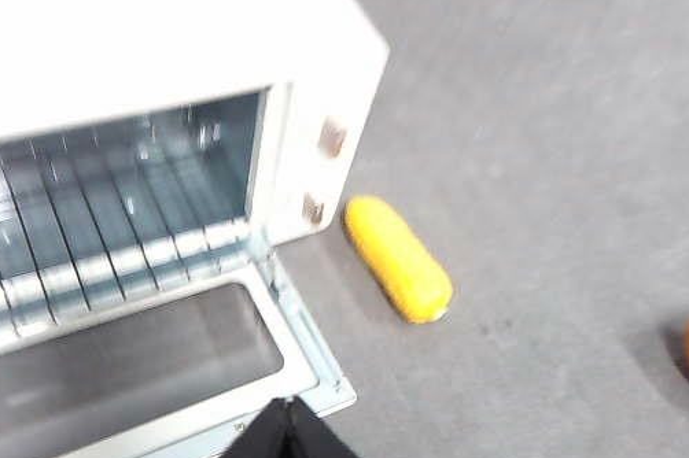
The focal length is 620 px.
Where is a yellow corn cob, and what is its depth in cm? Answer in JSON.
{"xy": [415, 280], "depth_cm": 50.5}
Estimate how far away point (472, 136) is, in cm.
66.2
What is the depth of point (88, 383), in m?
0.47
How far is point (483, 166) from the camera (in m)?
0.64
